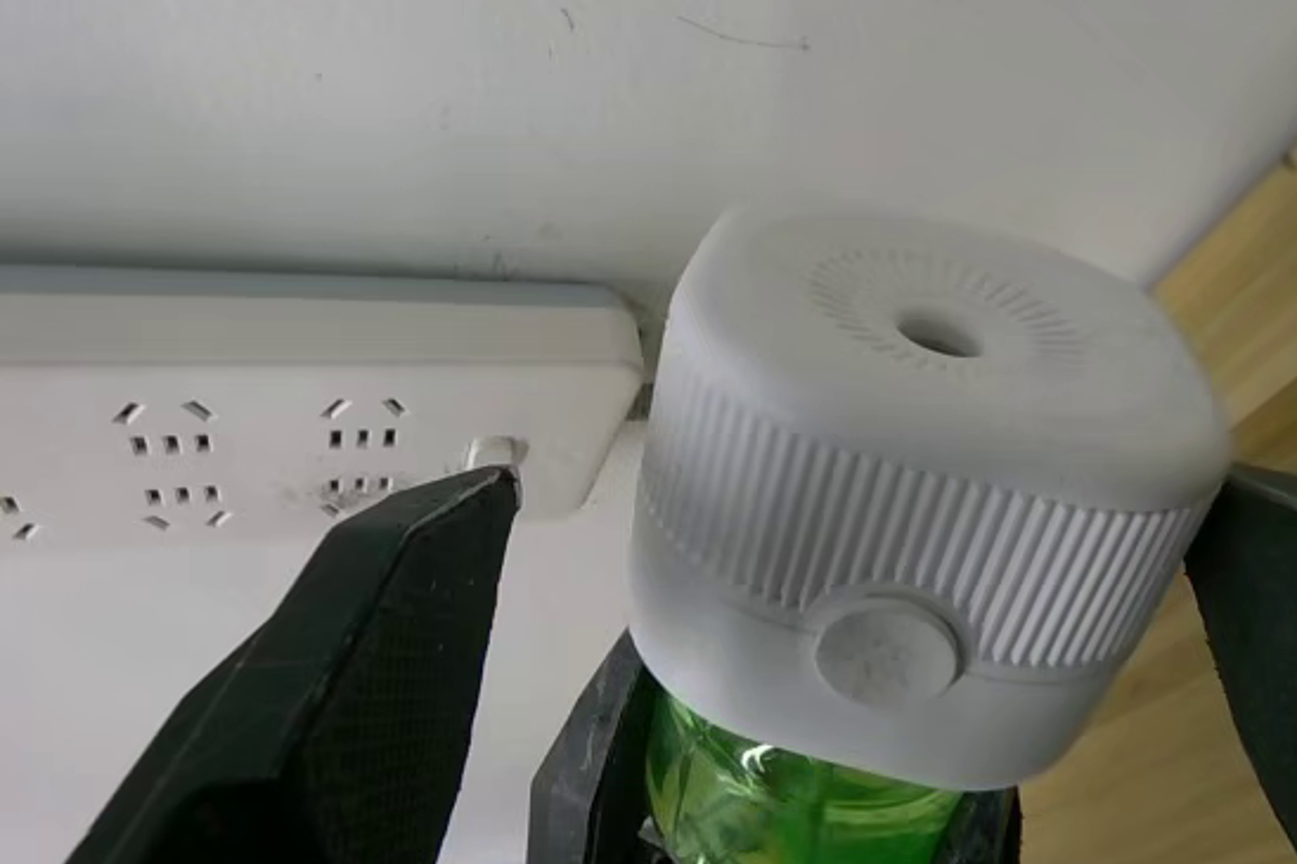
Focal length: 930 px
Question: Measure the width of the white mosquito repellent heater located at (924, 467) from the image.
Answer: 52 mm

Question: What distance separates the white mosquito repellent heater located at (924, 467) from the camera?
Answer: 76 mm

